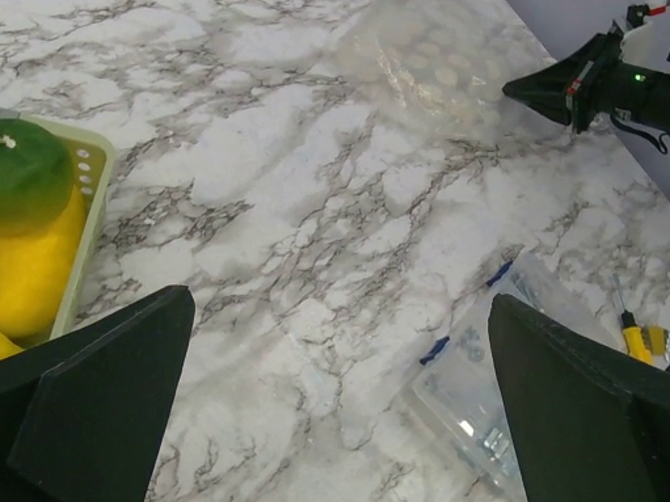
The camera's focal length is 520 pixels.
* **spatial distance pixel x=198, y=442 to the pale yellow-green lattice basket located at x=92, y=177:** 0.21 m
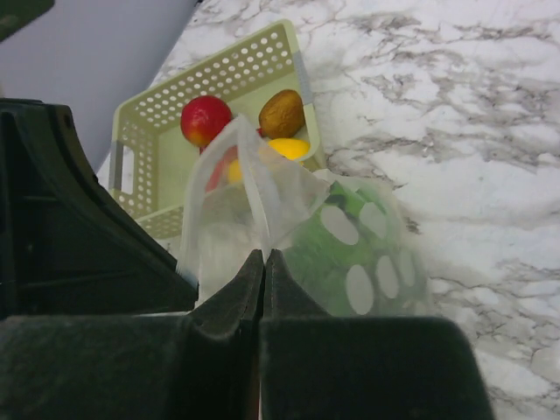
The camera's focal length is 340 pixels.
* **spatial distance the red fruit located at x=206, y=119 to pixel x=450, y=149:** 0.30 m
